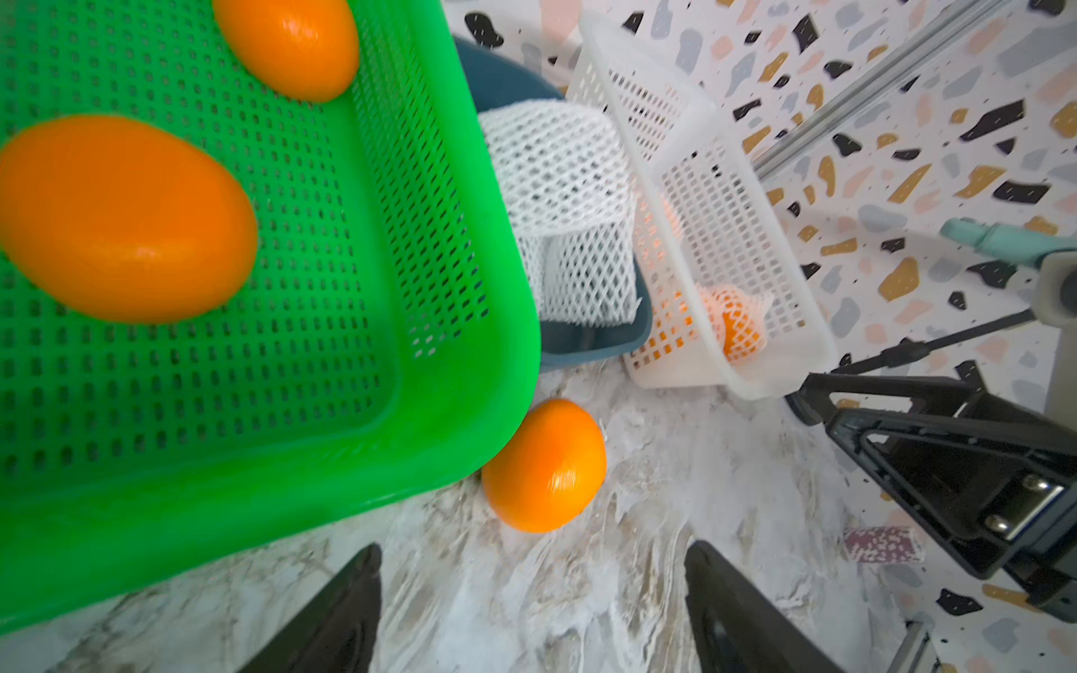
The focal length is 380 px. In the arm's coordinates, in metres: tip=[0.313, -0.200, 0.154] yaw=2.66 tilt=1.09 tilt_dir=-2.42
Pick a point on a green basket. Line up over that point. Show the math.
Green basket: pixel (196, 438)
Spot straight below the gripper: (381, 570)
Gap right in the image ≈ -0.091 m
Gap up in the image ≈ 0.048 m
Image right, in the arm's axes = (cos(yaw), sin(yaw)) = (cos(2.66), sin(2.66)) = (-0.886, 0.463)
Image up, in the arm's axes = (-sin(yaw), cos(yaw)) = (-0.463, -0.886)
Move = gap right × image right + gap up × image up = -0.091 × (-0.886, 0.463) + 0.048 × (-0.463, -0.886) = (0.058, -0.085) m
Goal = tip + move = (0.313, -0.200) + (0.058, -0.085) = (0.371, -0.285) m
Length of the move = √(0.058² + (-0.085)²) = 0.103 m
Lined up before the move (within 0.02 m)? 0.103 ≥ 0.02, so no
